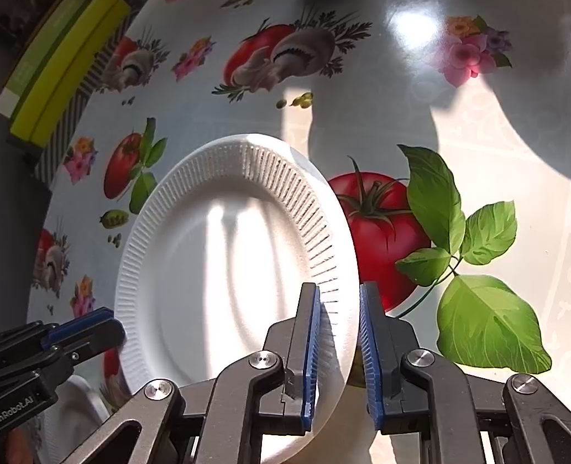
less depth (the surface at x=466, y=390 vs the surface at x=161, y=368):
the surface at x=466, y=390
nearest to cam (the surface at x=190, y=38|the surface at x=567, y=288):
the surface at x=567, y=288
lens-to-surface at x=319, y=292 distance:
12 centimetres
the surface at x=430, y=379 depth from viewpoint:
7 centimetres
depth to the surface at x=120, y=156:
30 centimetres
